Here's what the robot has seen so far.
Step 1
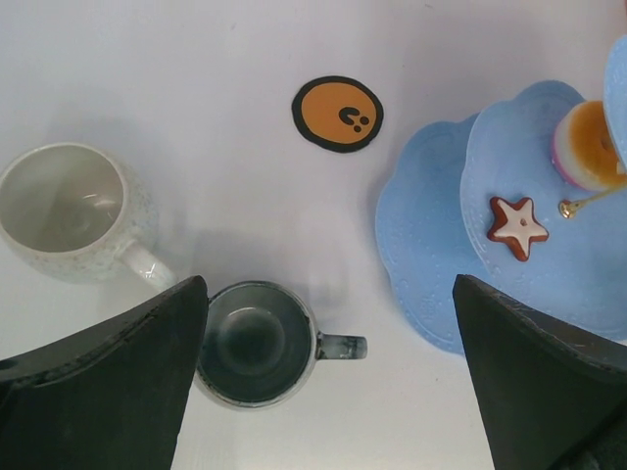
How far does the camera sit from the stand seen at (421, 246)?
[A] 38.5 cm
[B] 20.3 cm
A

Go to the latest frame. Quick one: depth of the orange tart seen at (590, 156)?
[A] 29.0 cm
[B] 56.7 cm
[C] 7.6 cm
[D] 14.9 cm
A

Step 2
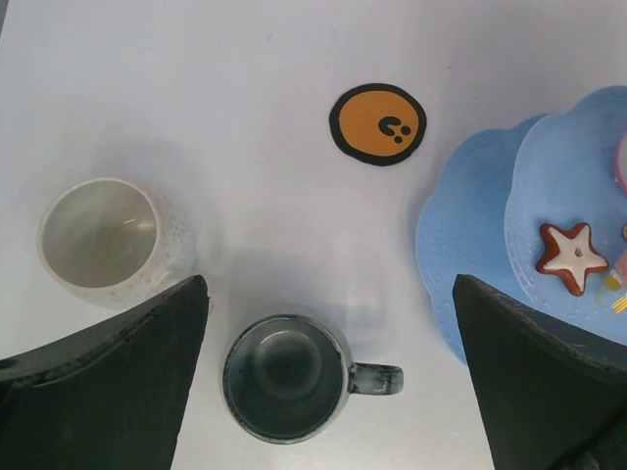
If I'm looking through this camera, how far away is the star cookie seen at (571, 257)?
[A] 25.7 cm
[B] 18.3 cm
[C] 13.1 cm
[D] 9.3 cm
A

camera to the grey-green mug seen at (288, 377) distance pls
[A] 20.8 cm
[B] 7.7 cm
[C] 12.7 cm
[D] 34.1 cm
D

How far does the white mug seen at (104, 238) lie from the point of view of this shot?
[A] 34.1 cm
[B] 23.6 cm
A

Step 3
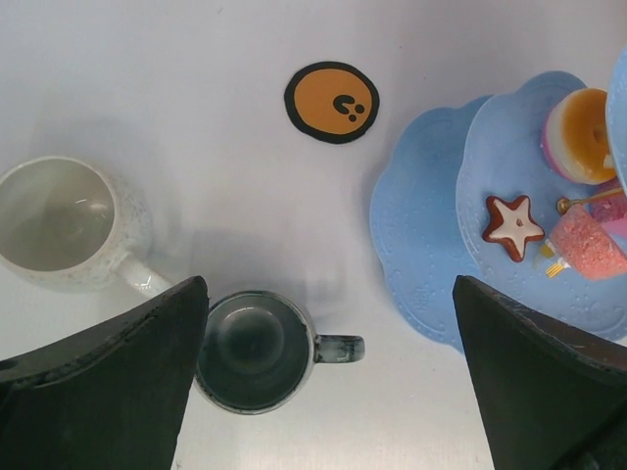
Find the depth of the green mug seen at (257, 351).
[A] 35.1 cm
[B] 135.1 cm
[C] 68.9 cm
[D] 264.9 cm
A

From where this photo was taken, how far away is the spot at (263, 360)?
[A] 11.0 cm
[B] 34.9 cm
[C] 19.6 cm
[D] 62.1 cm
B

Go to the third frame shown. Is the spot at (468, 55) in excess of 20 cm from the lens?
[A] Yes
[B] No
A

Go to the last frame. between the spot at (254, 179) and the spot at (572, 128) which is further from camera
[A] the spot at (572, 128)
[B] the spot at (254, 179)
B

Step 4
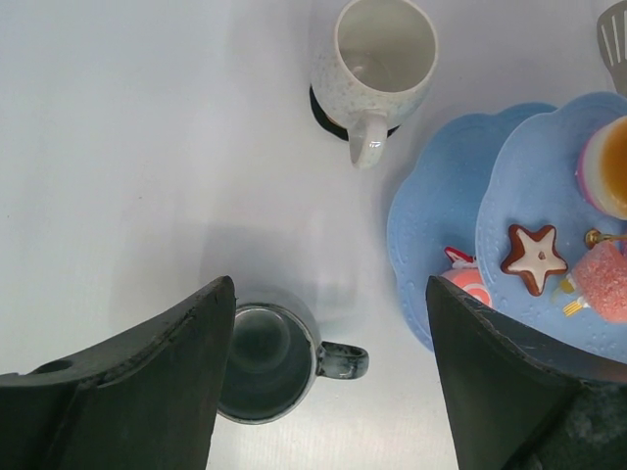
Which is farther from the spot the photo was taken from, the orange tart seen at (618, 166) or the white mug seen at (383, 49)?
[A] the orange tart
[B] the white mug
B

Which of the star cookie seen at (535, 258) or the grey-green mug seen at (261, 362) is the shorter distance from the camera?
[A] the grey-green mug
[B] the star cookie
B

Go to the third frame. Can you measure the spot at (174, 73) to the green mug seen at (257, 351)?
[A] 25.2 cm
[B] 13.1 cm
A

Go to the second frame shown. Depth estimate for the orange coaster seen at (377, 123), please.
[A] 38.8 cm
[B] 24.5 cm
A

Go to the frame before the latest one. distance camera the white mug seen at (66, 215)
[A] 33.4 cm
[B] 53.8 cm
A

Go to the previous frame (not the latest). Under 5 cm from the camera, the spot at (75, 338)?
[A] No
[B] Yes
A

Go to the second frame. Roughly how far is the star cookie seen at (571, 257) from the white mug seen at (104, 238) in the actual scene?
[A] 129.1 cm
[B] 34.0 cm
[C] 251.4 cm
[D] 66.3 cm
B

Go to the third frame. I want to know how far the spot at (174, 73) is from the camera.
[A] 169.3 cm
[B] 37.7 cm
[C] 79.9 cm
B

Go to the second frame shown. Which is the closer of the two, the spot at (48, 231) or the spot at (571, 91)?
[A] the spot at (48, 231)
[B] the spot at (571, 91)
A

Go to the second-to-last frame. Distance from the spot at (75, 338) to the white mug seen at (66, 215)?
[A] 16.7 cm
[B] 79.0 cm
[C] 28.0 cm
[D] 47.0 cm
C

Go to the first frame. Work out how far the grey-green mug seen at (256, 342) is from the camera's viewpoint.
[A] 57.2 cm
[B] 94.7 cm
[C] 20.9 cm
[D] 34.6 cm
D

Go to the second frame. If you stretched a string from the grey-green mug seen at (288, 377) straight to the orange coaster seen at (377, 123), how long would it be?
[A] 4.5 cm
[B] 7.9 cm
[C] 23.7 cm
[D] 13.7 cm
C

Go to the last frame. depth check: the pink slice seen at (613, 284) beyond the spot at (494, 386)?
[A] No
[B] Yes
B

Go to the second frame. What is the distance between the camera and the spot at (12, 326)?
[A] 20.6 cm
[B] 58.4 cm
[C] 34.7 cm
C

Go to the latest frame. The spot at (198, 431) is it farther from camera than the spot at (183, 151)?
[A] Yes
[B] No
B

